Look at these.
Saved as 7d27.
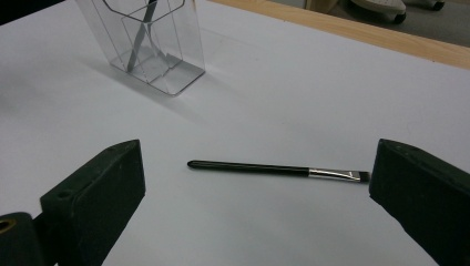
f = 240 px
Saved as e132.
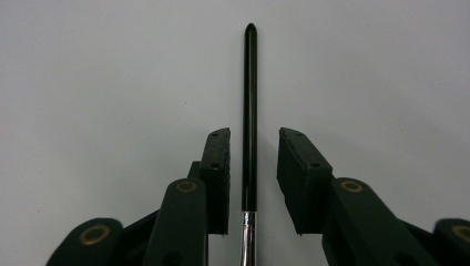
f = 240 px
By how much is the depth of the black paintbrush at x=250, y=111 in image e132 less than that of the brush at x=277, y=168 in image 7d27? 74 millimetres
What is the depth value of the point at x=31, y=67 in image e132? 141 millimetres
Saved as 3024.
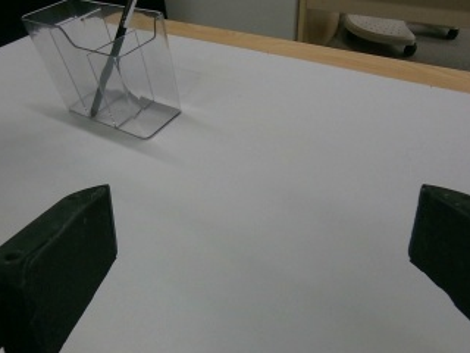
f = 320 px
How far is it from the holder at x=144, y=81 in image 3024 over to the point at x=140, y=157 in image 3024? 69 millimetres
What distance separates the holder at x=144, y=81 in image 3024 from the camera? 282 millimetres
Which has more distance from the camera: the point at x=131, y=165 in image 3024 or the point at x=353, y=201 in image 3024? the point at x=131, y=165 in image 3024
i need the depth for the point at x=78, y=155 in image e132 130 millimetres
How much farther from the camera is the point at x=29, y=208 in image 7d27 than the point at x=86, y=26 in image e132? 48 millimetres
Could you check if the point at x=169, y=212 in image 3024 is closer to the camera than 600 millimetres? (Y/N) Y
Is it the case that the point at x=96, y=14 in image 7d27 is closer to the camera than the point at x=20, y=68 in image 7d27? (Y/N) Y
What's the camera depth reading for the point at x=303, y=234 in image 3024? 226 millimetres
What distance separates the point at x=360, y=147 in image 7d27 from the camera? 216 millimetres
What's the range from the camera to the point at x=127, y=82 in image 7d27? 291 millimetres
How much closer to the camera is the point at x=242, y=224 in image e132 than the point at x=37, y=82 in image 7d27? 180 millimetres
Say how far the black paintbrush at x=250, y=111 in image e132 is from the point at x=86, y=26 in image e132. 112 millimetres
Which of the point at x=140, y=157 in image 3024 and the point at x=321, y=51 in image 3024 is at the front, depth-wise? the point at x=140, y=157 in image 3024
